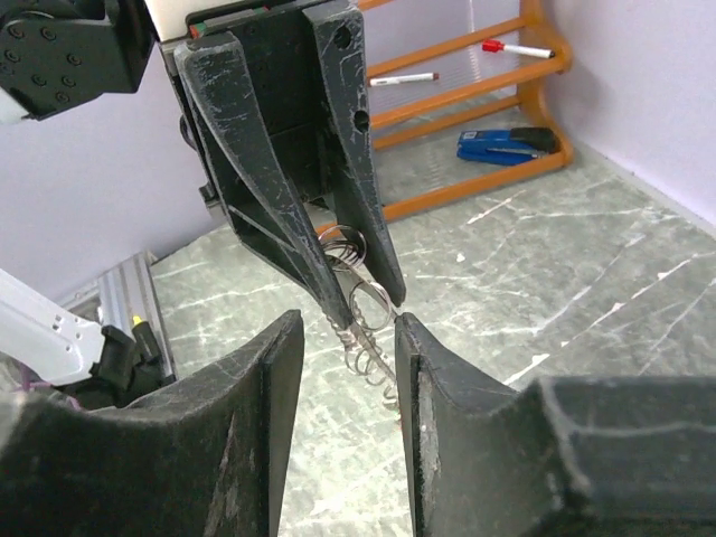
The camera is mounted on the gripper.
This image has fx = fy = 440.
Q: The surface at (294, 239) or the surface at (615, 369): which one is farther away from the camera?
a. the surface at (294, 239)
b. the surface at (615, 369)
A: b
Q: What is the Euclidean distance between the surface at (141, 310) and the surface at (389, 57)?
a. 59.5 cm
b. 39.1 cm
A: a
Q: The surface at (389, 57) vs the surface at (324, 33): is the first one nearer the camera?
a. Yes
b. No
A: b
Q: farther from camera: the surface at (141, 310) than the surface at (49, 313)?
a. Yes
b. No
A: a
